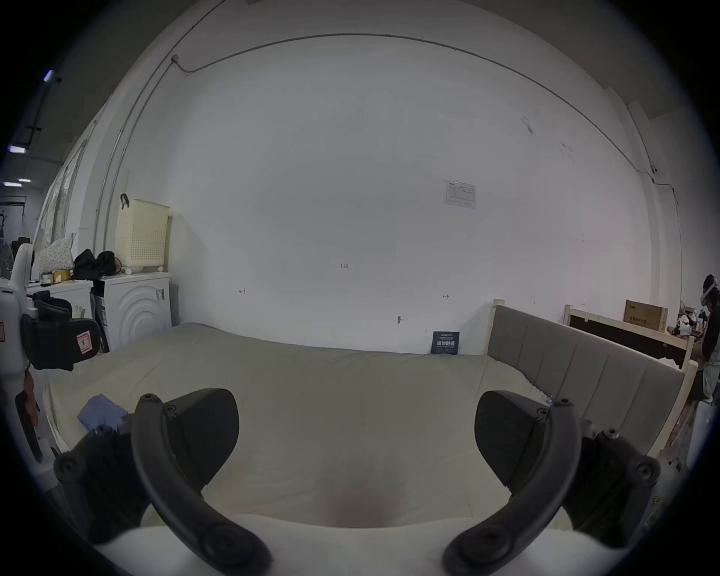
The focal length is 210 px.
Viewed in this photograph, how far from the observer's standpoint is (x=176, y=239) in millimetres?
1183

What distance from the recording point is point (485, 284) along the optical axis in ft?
3.909

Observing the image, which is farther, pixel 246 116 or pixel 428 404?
pixel 246 116

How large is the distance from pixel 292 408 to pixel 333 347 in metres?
0.654

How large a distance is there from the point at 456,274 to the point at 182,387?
4.721 ft

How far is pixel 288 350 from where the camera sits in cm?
105.1

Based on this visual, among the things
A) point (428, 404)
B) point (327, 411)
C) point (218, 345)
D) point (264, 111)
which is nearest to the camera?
point (327, 411)

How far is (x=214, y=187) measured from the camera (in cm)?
114.6

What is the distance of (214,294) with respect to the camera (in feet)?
3.993

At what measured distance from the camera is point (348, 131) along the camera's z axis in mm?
1107

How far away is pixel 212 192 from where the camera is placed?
3.773ft

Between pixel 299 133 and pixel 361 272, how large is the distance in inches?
39.44

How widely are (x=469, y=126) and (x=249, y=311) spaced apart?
194.9 cm

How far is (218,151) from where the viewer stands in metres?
1.113

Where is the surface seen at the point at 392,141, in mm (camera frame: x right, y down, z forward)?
(204, -914, 1112)

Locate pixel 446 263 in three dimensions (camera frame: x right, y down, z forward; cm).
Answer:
(51.1, -14.7, 118.5)

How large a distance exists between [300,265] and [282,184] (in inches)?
20.55

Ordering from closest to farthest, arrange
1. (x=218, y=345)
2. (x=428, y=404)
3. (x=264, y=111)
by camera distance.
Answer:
(x=428, y=404) → (x=218, y=345) → (x=264, y=111)

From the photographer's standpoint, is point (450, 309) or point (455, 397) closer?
point (455, 397)

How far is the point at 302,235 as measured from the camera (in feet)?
3.862

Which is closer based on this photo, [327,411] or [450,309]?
[327,411]

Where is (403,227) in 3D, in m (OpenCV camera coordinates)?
(0.249, -0.350, 1.169)

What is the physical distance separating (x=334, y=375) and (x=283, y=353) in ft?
1.098
